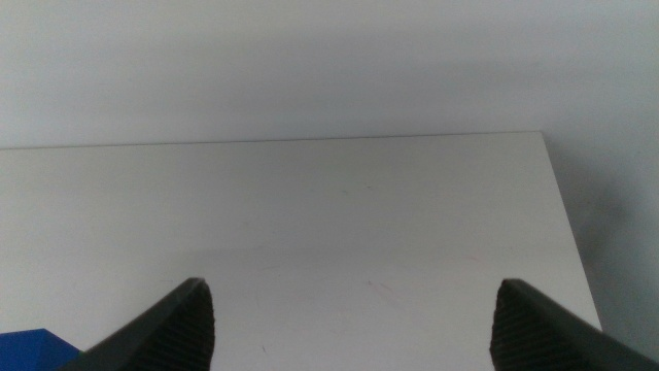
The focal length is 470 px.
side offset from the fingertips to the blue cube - Left by 242 millimetres.
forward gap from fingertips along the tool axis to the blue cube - 197 millimetres.
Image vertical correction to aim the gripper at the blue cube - Down.
